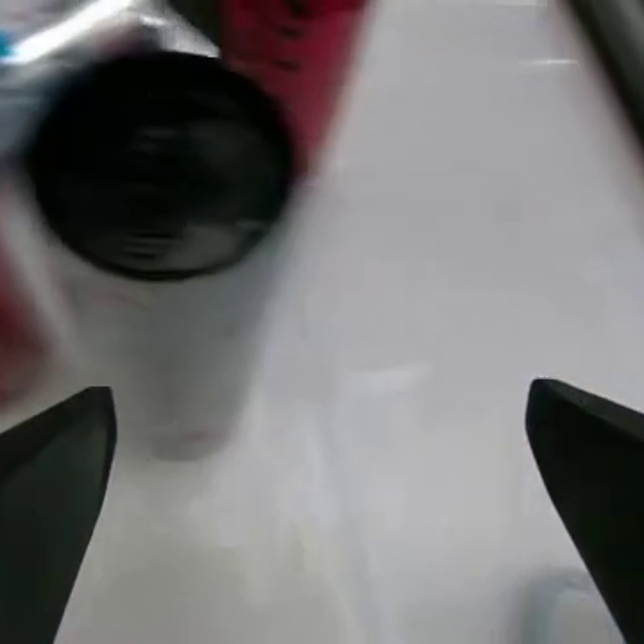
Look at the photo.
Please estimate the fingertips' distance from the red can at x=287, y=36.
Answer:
16.1 centimeters
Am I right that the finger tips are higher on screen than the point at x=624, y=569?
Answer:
yes
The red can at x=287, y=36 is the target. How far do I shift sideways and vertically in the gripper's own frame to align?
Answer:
0.2 centimeters left, 7.8 centimeters up
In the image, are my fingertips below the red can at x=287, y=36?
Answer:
yes
